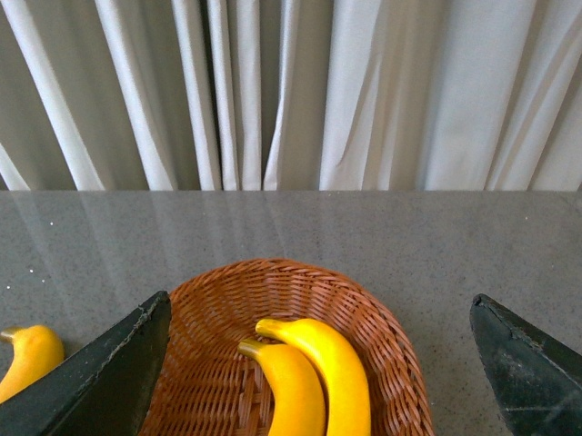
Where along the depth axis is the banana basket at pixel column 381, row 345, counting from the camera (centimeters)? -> Approx. 31.3 cm
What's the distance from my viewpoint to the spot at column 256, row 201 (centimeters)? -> Approx. 63.1 cm
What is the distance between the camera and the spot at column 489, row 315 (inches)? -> Approx. 3.6 in
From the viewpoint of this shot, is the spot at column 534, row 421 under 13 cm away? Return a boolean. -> True
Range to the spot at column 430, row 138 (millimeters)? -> Approx. 604 mm
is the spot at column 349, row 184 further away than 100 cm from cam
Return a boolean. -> False
